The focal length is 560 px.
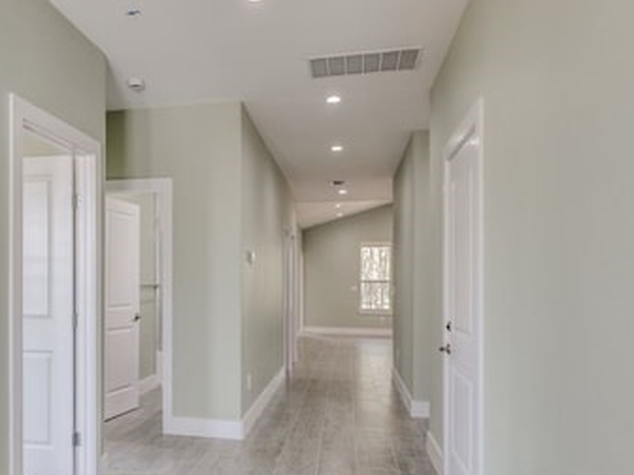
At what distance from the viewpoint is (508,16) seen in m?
2.56

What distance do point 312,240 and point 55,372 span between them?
1201cm

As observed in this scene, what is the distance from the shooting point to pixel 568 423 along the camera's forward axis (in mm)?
1730

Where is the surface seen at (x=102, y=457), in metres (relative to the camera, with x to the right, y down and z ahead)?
(-1.39, 1.43, 3.34)

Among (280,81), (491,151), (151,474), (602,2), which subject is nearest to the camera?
(602,2)

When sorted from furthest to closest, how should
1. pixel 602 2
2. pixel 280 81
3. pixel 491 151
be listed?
1. pixel 280 81
2. pixel 491 151
3. pixel 602 2

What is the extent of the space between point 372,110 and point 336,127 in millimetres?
596

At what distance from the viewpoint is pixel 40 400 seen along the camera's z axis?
126 inches

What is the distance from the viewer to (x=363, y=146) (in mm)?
6596

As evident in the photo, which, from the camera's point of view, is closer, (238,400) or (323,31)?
(323,31)

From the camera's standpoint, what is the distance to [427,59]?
13.5 feet

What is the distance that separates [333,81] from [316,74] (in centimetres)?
23

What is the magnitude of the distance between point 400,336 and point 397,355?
1.78 ft

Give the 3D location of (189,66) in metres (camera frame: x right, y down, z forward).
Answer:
(-0.90, -1.15, 3.95)

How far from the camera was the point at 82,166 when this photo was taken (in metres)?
3.35

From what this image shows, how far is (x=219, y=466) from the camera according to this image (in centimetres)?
376

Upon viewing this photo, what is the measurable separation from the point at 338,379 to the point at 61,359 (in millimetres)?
5049

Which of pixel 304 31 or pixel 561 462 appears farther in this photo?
pixel 304 31

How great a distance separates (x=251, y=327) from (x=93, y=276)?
2151 mm

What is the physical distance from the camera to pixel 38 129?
109 inches

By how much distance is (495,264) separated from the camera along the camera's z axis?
8.60ft

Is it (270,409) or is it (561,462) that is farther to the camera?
(270,409)

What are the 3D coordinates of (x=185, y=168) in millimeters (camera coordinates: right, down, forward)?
(-1124, -569, 4736)
